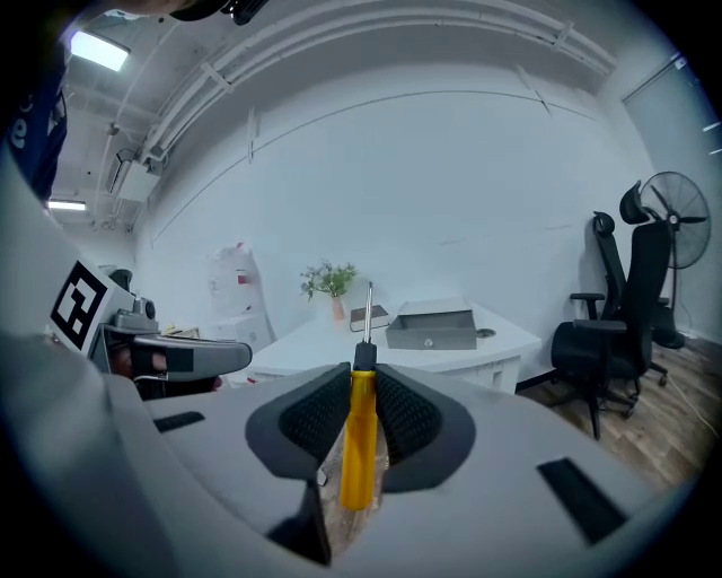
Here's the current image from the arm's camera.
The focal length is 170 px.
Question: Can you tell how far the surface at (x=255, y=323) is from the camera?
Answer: 41.6 in.

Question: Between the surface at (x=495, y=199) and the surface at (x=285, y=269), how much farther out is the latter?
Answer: 12.9 in.

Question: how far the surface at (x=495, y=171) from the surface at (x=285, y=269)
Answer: 58.0 in.

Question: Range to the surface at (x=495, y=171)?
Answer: 29.5 in.

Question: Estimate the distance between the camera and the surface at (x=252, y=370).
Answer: 19.0 in.

